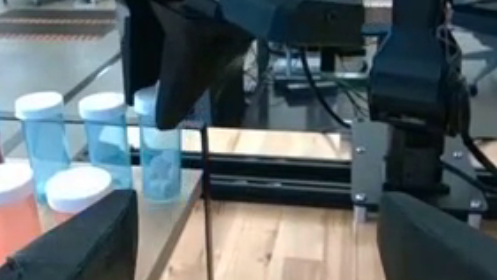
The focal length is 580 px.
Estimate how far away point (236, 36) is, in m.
0.257
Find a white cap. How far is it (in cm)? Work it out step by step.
Pixel: (78, 186)
Edges: (49, 199), (111, 178)
Size in pixels = sqrt((111 - 49)^2 + (199 - 178)^2) = 65 px
Actual size ≈ 2.6 cm
Depth = focal length * actual size / size in pixels = 580 * 2.6 / 65 = 23.2 cm
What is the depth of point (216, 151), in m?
0.705
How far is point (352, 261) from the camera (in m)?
0.511
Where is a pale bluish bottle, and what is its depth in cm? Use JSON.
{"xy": [39, 107], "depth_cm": 31.9}
